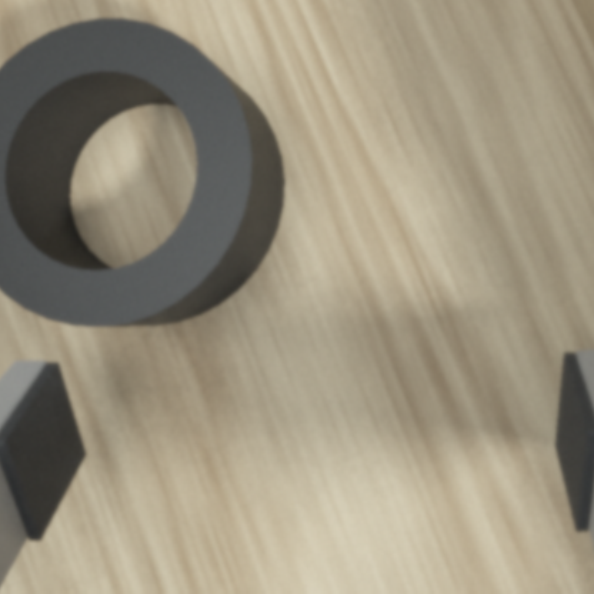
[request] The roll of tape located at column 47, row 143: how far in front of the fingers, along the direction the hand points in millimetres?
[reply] Still 29 mm.
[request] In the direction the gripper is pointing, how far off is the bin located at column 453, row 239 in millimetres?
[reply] Approximately 22 mm.
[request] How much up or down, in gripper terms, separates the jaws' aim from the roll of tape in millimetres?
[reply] Approximately 34 mm up.
